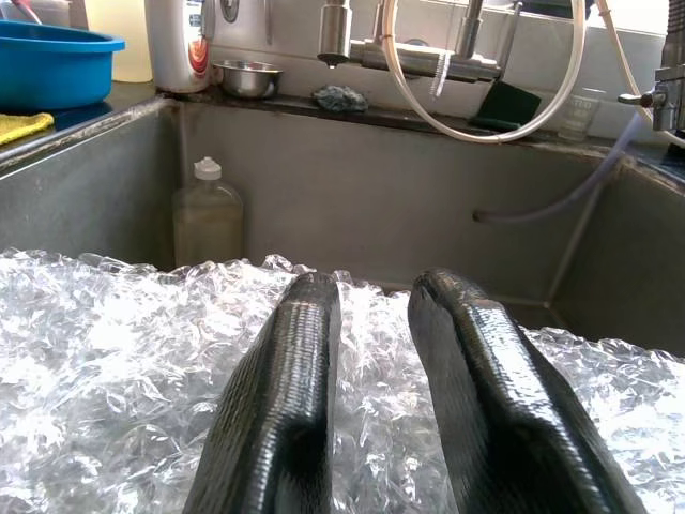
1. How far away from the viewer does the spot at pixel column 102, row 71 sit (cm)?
38.0
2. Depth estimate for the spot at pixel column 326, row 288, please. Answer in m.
0.084
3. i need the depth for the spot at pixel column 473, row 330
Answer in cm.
6.8
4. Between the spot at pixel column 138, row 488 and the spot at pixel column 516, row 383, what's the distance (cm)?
7.9
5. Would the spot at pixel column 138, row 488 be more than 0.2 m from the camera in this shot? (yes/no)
No
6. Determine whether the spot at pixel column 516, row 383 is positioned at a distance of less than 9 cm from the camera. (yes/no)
Yes
